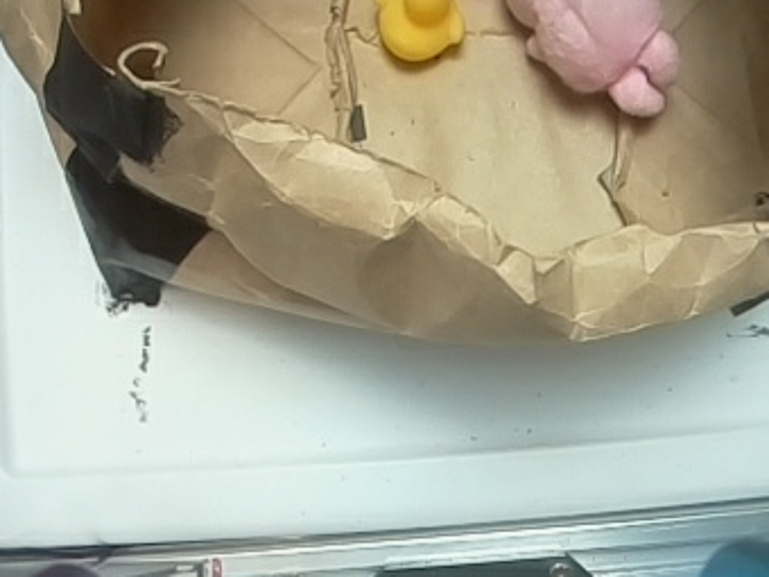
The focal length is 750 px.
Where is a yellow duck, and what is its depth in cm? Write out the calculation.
Pixel: (419, 21)
Endpoints: (377, 26), (455, 3)
Apparent size = sqrt((455 - 377)**2 + (26 - 3)**2) = 81 px
Physical size ~ 3.0 cm
Depth = focal length * physical size / apparent size = 750 * 3.0 / 81 = 27.8 cm
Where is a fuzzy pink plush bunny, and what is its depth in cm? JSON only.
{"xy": [591, 10], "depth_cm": 25.1}
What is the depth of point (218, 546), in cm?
28.2
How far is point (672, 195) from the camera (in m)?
0.283
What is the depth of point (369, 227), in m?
0.175
